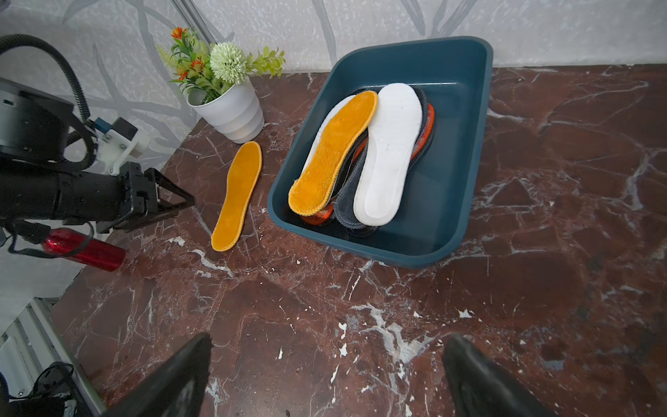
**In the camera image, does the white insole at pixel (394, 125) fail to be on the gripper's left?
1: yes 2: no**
1

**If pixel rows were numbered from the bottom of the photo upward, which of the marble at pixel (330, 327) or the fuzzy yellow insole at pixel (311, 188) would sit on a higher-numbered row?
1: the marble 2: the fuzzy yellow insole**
2

